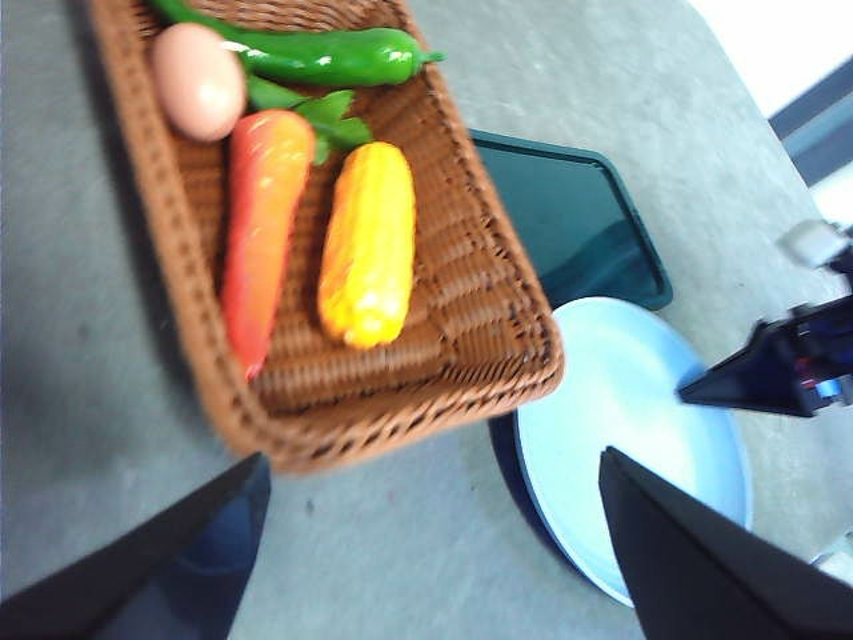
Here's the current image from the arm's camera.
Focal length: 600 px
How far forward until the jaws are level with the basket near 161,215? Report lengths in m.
about 0.132 m
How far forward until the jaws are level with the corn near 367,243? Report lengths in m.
about 0.190 m
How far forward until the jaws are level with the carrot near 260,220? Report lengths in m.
about 0.184 m
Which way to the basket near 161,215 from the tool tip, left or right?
left
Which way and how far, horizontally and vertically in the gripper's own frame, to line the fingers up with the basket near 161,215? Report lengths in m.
left 0.108 m and up 0.026 m
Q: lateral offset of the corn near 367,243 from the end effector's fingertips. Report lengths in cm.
left 3.6 cm
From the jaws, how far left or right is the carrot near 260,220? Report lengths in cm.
left 8.5 cm
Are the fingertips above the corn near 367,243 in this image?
no
